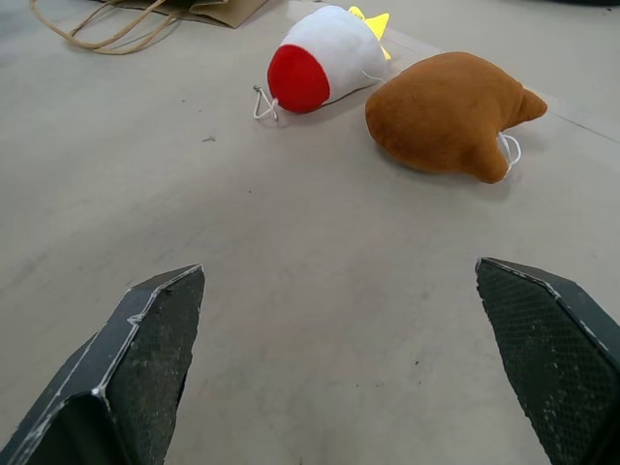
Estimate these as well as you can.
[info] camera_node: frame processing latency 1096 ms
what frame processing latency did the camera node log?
the camera node logged a frame processing latency of 1096 ms.
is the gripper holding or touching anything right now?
no, nothing
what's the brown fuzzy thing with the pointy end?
a plush toy
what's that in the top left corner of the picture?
it looks like part of a brown paper bag with thin tan cord handles.
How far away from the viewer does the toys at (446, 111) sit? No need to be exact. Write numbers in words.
two hundred nine millimetres
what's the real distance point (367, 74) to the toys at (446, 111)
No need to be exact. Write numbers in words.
eighty-eight millimetres
